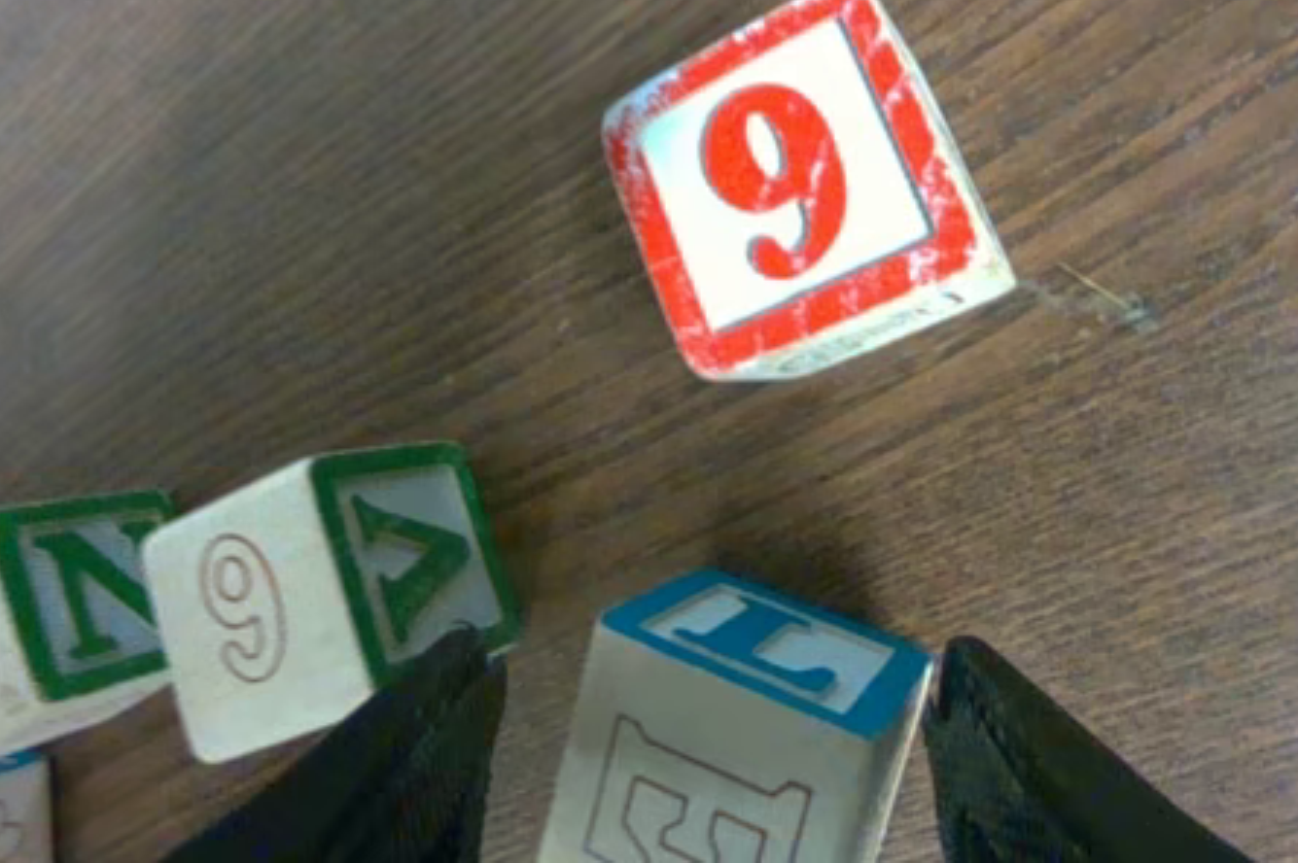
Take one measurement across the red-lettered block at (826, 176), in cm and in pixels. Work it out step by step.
True span ≈ 3.1 cm
Opposite edges: (646, 258), (943, 124)
Span in pixels = √((943 − 646)² + (258 − 124)²) = 326 px
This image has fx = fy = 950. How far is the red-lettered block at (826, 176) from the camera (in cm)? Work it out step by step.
Depth = focal length × true span / span in pixels = 950 × 3.1 / 326 = 9.0 cm
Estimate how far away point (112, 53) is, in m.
0.175
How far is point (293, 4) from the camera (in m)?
0.158
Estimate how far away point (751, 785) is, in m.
0.089
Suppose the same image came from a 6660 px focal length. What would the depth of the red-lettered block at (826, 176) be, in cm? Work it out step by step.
Depth = focal length × true span / span in pixels = 6660 × 3.1 / 326 = 63.3 cm
